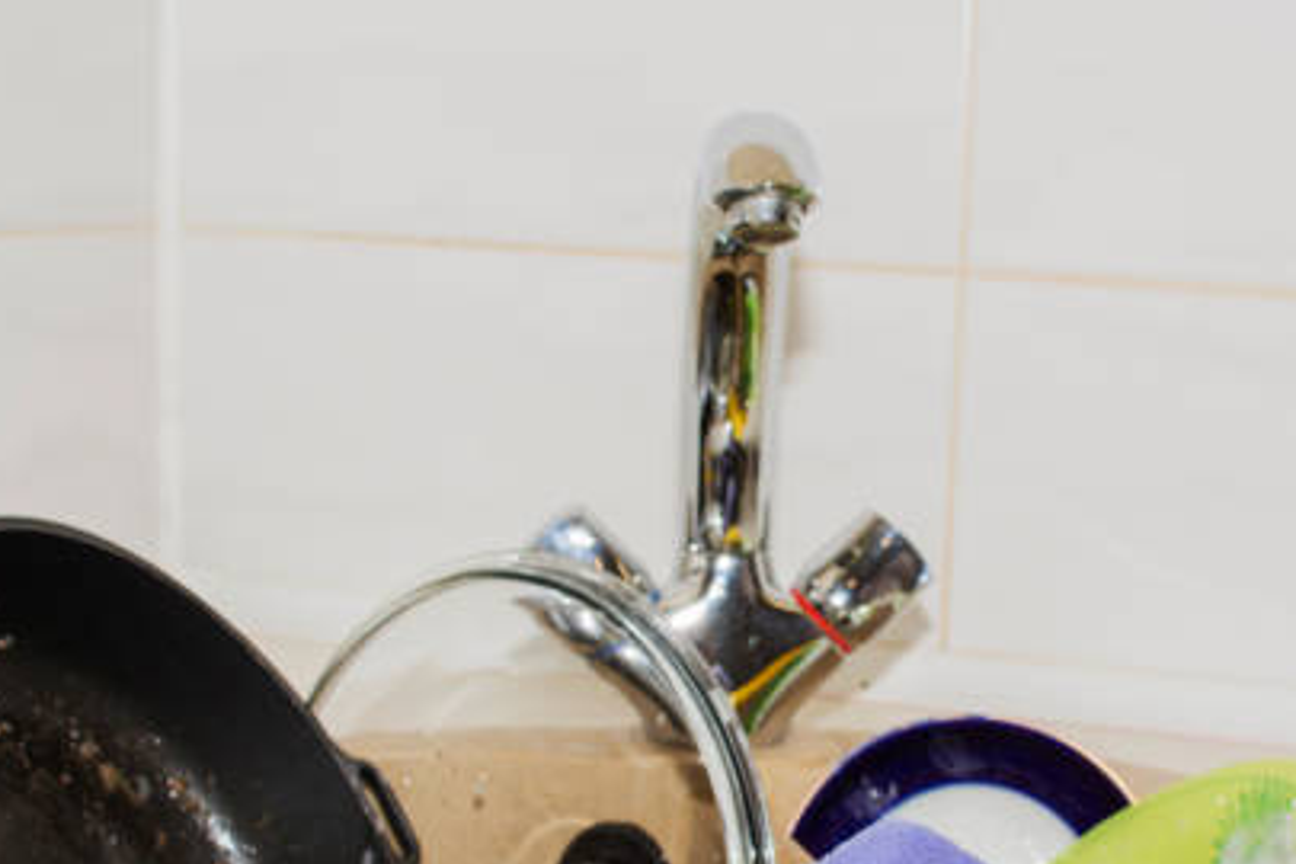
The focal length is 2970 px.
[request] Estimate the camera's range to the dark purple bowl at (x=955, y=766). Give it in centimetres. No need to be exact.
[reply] Looks like 117cm.
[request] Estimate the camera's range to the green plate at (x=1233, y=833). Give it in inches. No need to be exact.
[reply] Its depth is about 43in.
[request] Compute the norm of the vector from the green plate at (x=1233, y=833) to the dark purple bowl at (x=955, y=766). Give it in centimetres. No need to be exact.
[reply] 14cm
